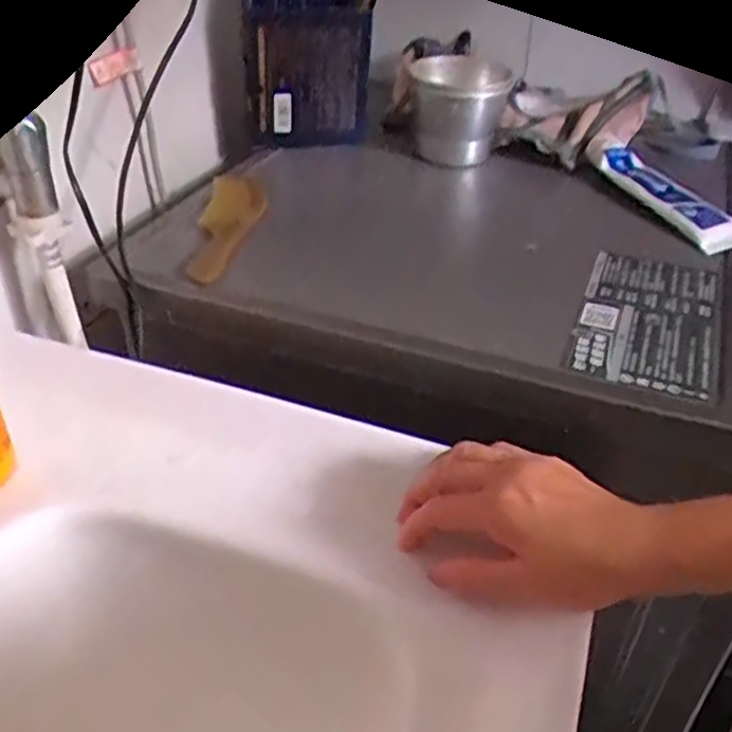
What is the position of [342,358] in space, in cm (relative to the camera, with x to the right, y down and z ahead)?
(-1.7, -0.6, 53.0)

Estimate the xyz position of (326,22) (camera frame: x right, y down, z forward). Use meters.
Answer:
(-0.040, -0.342, 0.730)

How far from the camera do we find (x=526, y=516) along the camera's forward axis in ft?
1.18

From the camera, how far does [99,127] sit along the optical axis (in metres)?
0.64

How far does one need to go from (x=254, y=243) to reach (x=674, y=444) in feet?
1.94

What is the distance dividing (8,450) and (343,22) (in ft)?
1.71

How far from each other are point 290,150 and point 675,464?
55.6 centimetres

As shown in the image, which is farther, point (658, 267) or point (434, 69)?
point (434, 69)

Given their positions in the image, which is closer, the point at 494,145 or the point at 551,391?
the point at 551,391

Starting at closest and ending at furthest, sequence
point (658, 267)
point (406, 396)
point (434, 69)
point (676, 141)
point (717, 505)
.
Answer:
point (717, 505) → point (406, 396) → point (658, 267) → point (676, 141) → point (434, 69)

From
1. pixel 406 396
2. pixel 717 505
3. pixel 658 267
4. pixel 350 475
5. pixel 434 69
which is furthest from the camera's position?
pixel 434 69

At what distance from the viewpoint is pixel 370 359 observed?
0.52 metres

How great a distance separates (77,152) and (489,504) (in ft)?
1.57

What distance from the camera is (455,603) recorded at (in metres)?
0.39

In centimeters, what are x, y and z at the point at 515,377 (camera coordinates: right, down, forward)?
(9.6, 0.7, 47.0)

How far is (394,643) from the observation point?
1.333ft

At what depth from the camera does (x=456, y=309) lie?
867 millimetres

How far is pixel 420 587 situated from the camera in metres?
0.40

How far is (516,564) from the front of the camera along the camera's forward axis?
1.195 feet

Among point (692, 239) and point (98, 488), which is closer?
point (98, 488)

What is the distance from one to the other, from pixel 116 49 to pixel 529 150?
419mm

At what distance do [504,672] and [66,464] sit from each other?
0.29 metres

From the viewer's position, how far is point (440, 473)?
1.306 ft
